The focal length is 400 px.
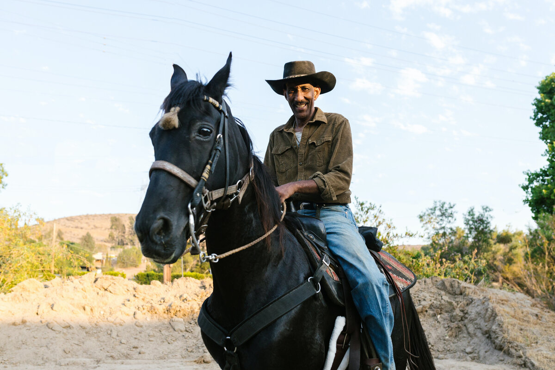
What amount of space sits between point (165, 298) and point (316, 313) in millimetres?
8844

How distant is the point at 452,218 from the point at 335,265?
25789 millimetres

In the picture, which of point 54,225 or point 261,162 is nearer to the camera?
point 261,162

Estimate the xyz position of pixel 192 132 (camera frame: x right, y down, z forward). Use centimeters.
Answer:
(-43, -27, 204)

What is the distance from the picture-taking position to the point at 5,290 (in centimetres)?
1101

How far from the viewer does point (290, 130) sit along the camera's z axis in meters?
3.62

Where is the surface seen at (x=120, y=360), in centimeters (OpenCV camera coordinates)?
(-329, 367, 838)

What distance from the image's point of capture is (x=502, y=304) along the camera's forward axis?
9.35 m

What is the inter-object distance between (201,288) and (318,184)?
353 inches

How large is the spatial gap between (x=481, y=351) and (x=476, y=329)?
0.63m

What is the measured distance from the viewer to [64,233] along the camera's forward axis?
253 feet

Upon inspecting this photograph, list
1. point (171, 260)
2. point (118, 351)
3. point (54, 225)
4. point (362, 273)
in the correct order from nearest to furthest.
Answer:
point (171, 260) < point (362, 273) < point (118, 351) < point (54, 225)

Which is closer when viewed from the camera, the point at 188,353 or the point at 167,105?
the point at 167,105

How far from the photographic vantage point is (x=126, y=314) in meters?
9.83

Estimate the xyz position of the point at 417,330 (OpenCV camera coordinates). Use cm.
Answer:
(137, 143, 390)

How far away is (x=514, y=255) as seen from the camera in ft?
65.9

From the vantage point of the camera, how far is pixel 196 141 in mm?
2035

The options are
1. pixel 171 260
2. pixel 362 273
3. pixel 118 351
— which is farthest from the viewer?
pixel 118 351

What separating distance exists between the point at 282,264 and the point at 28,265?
484 inches

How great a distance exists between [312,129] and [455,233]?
937 inches

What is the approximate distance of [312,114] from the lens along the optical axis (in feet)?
11.7

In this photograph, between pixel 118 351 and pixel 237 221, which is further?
pixel 118 351

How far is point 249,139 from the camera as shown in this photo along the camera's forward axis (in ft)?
8.23
